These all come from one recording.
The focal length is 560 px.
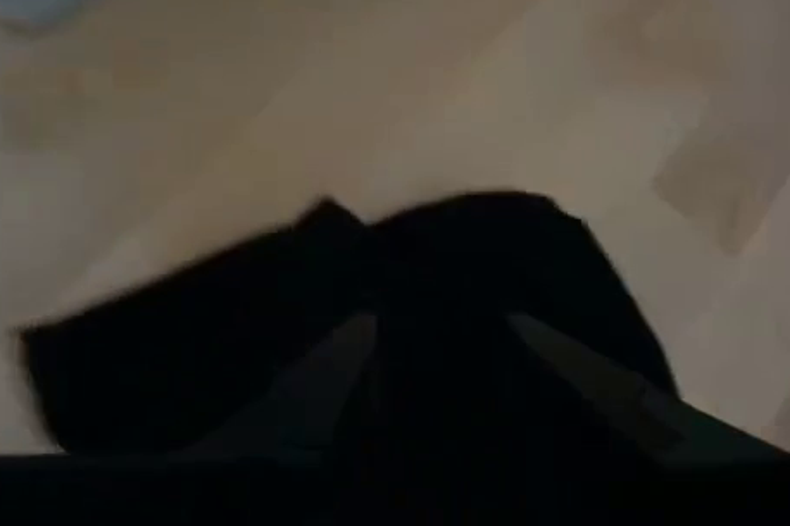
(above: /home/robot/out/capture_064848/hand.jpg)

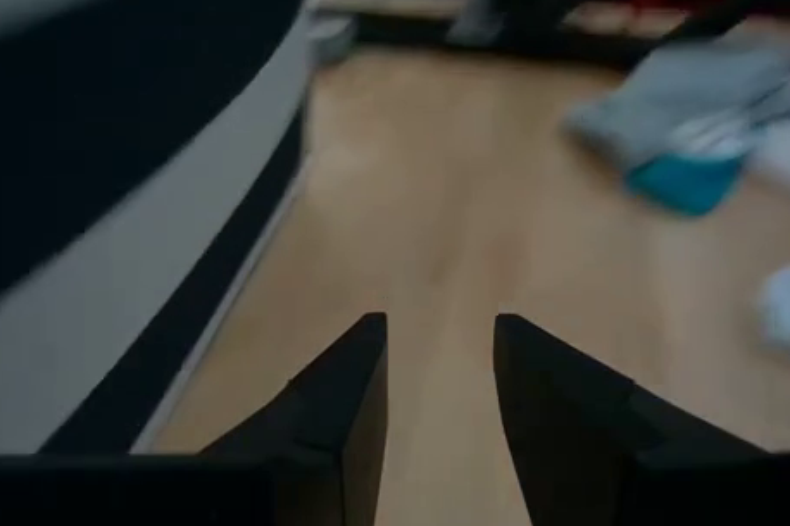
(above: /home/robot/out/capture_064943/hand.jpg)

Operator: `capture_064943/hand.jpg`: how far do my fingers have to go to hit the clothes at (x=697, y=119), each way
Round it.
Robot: 22 cm right, then 0 cm up, then 33 cm forward
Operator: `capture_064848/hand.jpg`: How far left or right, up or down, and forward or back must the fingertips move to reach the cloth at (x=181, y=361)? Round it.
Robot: 8 cm left, then 4 cm down, then 6 cm forward
